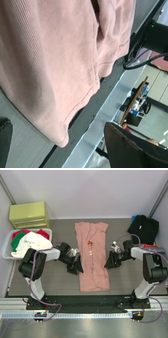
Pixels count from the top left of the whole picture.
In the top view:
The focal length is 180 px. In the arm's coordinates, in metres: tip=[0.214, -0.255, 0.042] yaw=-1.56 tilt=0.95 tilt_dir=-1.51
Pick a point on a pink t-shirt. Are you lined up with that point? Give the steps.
Pink t-shirt: at (53, 58)
Spot straight below the gripper: (38, 111)
Offset right in the picture ≈ 0.025 m
Offset up in the picture ≈ 0.040 m
Picture right, in the arm's axes = (cos(yaw), sin(yaw)) = (cos(-1.56), sin(-1.56)) = (0.011, -1.000)
Picture up, in the arm's axes = (-sin(yaw), cos(yaw)) = (1.000, 0.011)
Move = offset right · picture right + offset up · picture up = 0.025 · (0.011, -1.000) + 0.040 · (1.000, 0.011) = (0.040, -0.025) m
Target = tip + move = (0.214, -0.255) + (0.040, -0.025) = (0.254, -0.280) m
Distance to move = √(0.040² + (-0.025)²) = 0.047 m
Lined up (within 0.02 m)? 0.047 ≥ 0.02, so no
